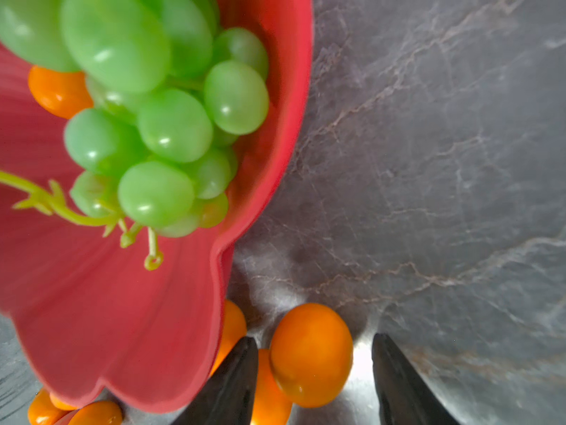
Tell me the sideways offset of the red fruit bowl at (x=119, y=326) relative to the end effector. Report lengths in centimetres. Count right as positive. -9.7
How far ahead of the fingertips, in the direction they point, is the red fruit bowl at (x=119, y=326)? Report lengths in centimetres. 2.3
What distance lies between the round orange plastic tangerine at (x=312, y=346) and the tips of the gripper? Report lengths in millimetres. 11
